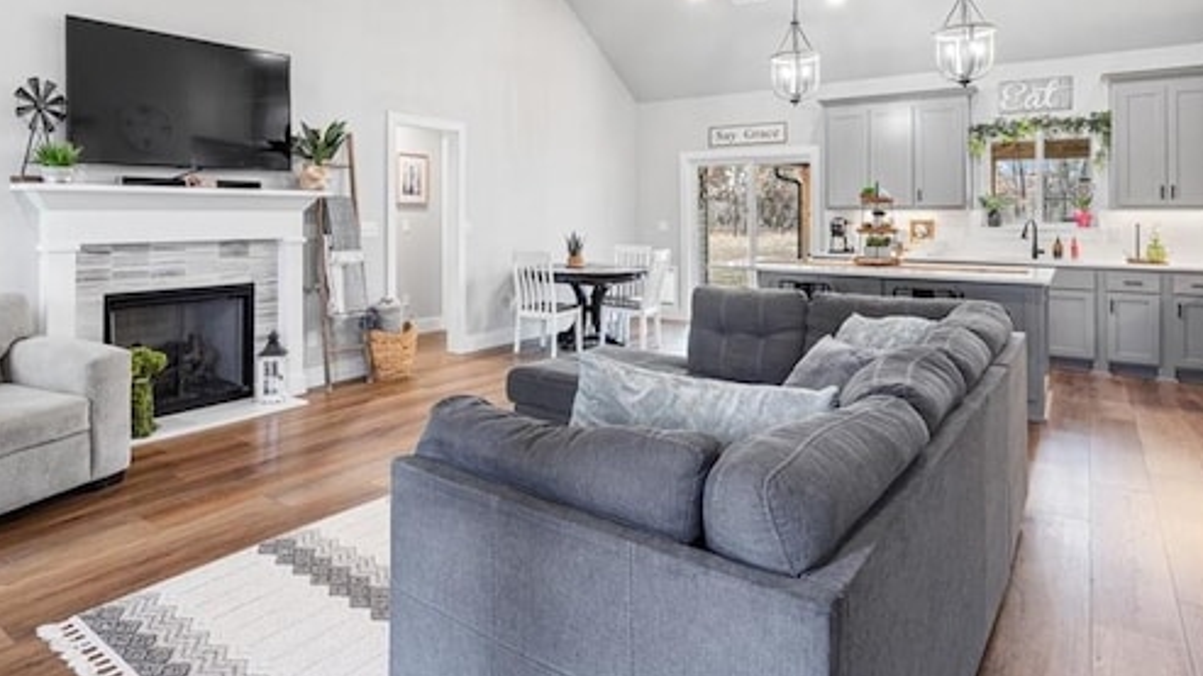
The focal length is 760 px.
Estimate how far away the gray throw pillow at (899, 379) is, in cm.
185.6
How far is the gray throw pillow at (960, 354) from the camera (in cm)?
230.9
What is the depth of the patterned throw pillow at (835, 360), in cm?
252.7
